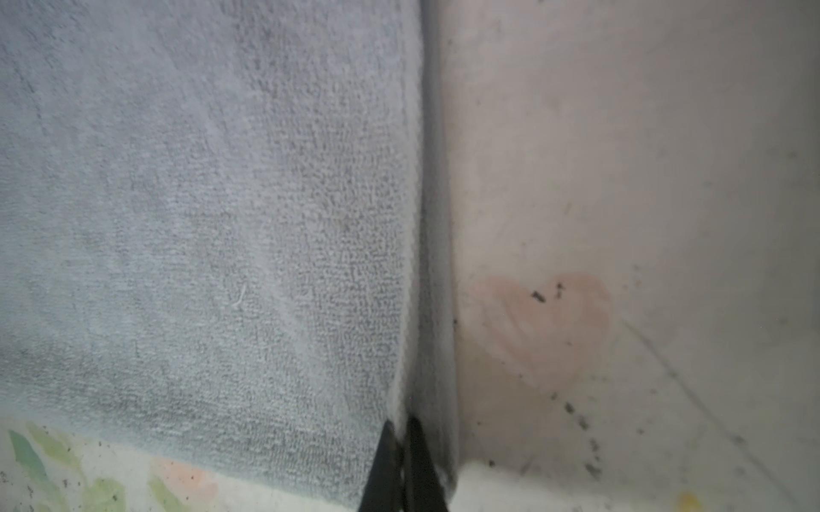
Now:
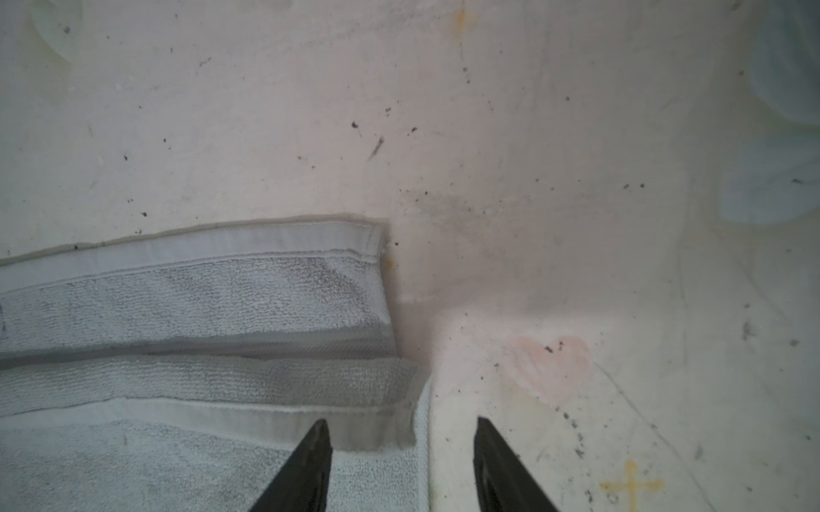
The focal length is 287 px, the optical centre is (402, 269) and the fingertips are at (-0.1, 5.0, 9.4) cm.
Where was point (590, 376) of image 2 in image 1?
[612, 344]
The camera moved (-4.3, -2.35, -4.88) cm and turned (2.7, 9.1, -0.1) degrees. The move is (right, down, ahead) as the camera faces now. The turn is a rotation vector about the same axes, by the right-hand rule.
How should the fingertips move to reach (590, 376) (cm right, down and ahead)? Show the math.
Match in image 1: (612, 344)
Lens distortion: small
With the camera's turn undone = (612, 344) rotated by (-2.7, -9.1, 0.1) degrees = (551, 351)
Disparity in x = 551 - 590 = -39 px
Pixels from centre = 551 - 402 = 149 px
Depth = (focal length * move right - pixels from centre * move ahead) / disparity = (287 * (-4.3) - 149 * (-4.88)) / (-39) = (-1234.1 - (-727.12)) / (-39) = -506.98 / (-39) = 13.0 cm
Right of the camera: about 8.5 cm
Down from the camera: about 4.5 cm
Offset = (right, down, depth) - fingertips = (8.5, 4.5, 13.0) - (-0.1, 5.0, 9.4) = (8.6, -0.5, 3.6) cm
If I closed now, would that point be between the fingertips? no
